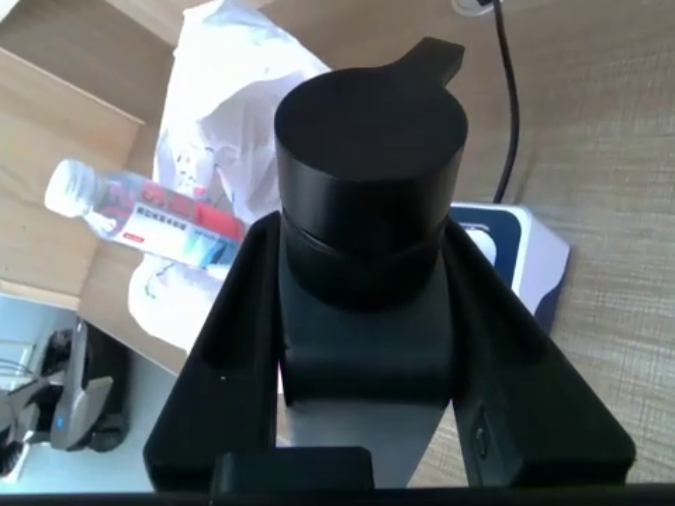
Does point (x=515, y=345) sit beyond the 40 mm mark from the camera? Yes.
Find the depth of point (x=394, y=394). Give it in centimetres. 9.1 cm.
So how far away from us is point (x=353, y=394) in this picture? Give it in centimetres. 9.1 cm.
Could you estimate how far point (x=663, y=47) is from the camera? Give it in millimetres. 259 mm.
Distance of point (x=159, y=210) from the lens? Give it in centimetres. 33.8 cm.
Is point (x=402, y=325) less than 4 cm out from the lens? No.
